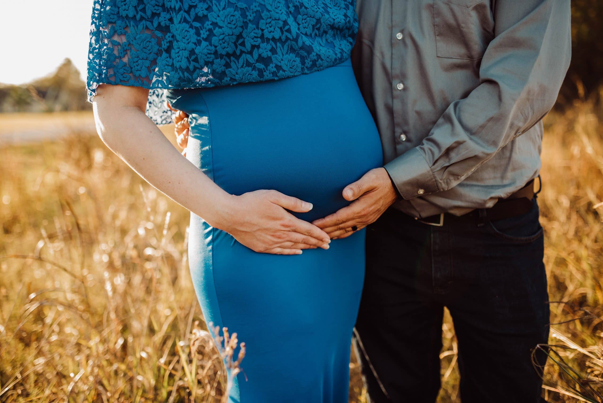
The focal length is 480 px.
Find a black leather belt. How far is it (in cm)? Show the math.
Position in the image: (492, 213)
Opposite edges: (420, 221), (533, 198)
Size in pixels = sqrt((533 - 420)^2 + (221 - 198)^2) = 115 px
Actual size: about 19.7 cm
Depth = focal length * actual size / size in pixels = 480 * 19.7 / 115 = 82.2 cm
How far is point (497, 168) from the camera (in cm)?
80.3
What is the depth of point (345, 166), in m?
0.74
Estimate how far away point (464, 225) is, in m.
0.83
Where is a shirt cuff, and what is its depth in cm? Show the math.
Position in the image: (412, 175)
Opposite edges: (395, 158), (429, 192)
Size in pixels = sqrt((429 - 395)^2 + (192 - 158)^2) = 48 px
Actual size: about 7.6 cm
Depth = focal length * actual size / size in pixels = 480 * 7.6 / 48 = 76.0 cm
